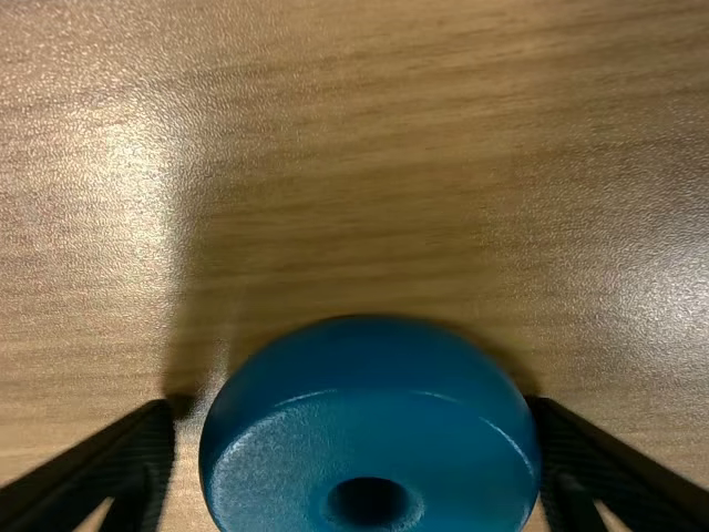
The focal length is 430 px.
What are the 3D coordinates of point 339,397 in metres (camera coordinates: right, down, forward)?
(-0.001, 0.021, 0.070)

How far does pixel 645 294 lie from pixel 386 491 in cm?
6.4

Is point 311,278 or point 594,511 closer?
point 594,511

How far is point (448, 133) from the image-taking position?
6.8cm

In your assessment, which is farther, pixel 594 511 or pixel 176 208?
pixel 176 208

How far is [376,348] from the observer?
0.245ft

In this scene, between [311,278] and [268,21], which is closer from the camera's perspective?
[268,21]

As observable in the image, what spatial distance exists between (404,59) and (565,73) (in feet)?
0.079

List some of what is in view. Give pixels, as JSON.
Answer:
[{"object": "dark blue ring", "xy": [377, 444]}]

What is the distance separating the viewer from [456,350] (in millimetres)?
78

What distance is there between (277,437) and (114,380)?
45mm

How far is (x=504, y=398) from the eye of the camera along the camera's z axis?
0.077 metres

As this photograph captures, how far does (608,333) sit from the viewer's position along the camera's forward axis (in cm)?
8.6

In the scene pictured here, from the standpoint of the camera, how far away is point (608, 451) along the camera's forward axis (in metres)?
0.067

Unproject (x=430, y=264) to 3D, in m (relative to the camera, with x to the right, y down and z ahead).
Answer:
(0.015, -0.001, 0.079)

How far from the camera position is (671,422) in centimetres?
9.7

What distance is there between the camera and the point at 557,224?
0.075m
